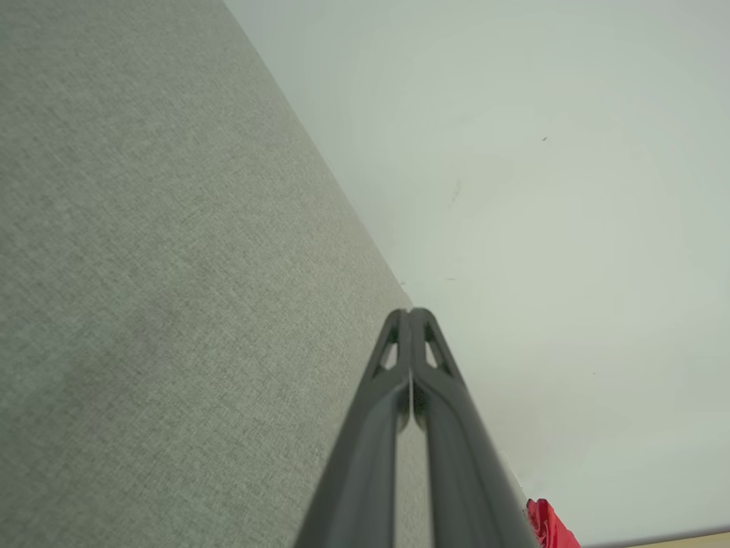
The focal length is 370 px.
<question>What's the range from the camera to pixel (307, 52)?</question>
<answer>Looks like 553 mm.</answer>
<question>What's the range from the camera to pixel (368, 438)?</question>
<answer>Looks like 66 mm.</answer>
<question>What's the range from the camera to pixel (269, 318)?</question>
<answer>Looks like 212 mm.</answer>
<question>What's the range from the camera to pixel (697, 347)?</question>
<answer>Looks like 713 mm.</answer>
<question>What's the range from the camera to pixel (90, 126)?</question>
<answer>Looks like 166 mm.</answer>
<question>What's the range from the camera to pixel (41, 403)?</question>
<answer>Looks like 122 mm.</answer>
